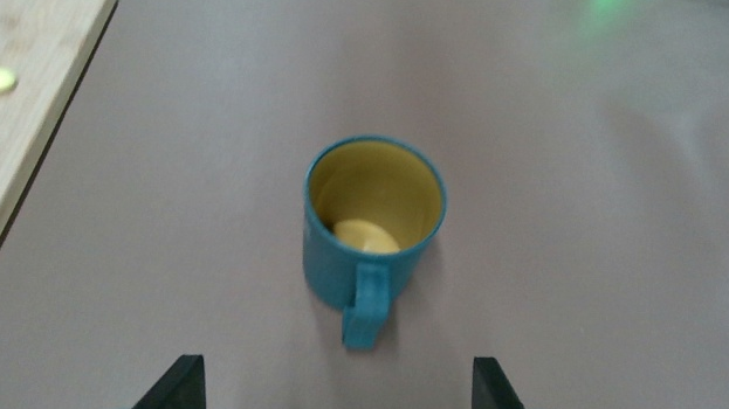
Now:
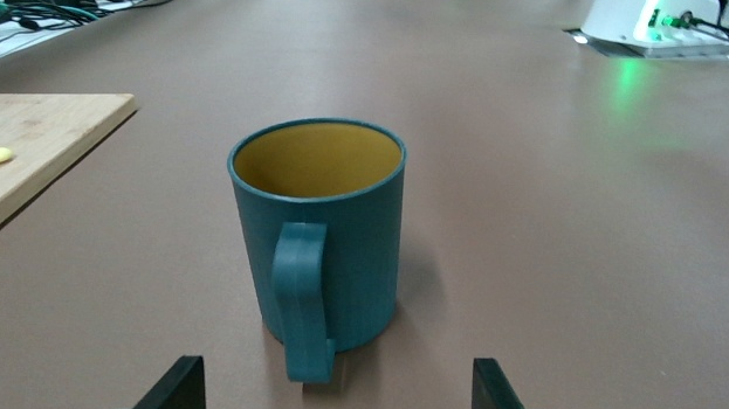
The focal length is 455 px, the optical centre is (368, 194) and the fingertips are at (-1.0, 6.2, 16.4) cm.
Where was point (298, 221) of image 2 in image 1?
[369, 263]
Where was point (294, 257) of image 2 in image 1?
[370, 297]
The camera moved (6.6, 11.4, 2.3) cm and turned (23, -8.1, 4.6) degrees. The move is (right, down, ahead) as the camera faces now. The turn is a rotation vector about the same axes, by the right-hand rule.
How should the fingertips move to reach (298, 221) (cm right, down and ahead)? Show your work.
Match in image 1: (369, 263)
Lens distortion: small
With the camera's turn undone = (369, 263) rotated by (-23, 8.1, -4.6) degrees = (455, 473)
Parallax in y = 473 - 221 = 252 px
Pixels from centre = 473 - 194 = 279 px
Depth = (focal length · move down - pixels from centre · move ahead) / parallax = (455 · 11.4 - 279 · 2.3) / 252 = (5187 - 641.7) / 252 = 4545.3 / 252 = 18.0 cm
Right of the camera = (x - centre x) · depth / focal length = (298 - 368) · 18.0 / 455 = -2.8 cm
Down from the camera = (y - centre y) · depth / focal length = (221 - 194) · 18.0 / 455 = 1.1 cm
From the fingertips = (right, down, depth) - fingertips = (-2.8, 1.1, 18.0) - (-1.0, 6.2, 16.4) = (-1.8, -5.1, 1.6) cm
Between the fingers? no
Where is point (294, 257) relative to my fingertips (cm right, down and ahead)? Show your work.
Match in image 1: (370, 297)
Lens distortion: small
With the camera's turn undone = (370, 297) rotated by (-23, 8.1, -4.6) degrees = (461, 521)
Parallax in y = 521 - 257 = 264 px
Pixels from centre = 521 - 194 = 327 px
Depth = (focal length · move down - pixels from centre · move ahead) / parallax = (455 · 11.4 - 327 · 2.3) / 264 = (5187 - 752.1) / 264 = 4434.9 / 264 = 16.8 cm
Right of the camera = (x - centre x) · depth / focal length = (294 - 368) · 16.8 / 455 = -2.7 cm
Down from the camera = (y - centre y) · depth / focal length = (257 - 194) · 16.8 / 455 = 2.3 cm
From the fingertips = (right, down, depth) - fingertips = (-2.7, 2.3, 16.8) - (-1.0, 6.2, 16.4) = (-1.7, -3.9, 0.4) cm
Between the fingers? no
